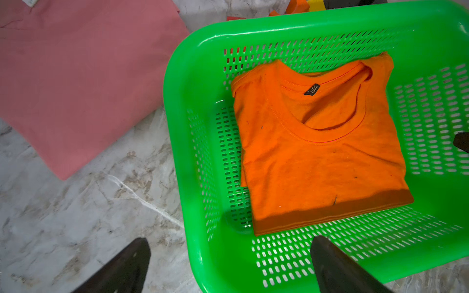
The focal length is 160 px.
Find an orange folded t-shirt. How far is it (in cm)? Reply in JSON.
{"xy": [317, 152], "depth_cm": 23.2}
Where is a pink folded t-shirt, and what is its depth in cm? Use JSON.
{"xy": [76, 76], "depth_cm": 23.2}
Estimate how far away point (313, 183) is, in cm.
23.1
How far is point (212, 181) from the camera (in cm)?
21.3
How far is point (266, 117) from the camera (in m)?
0.216
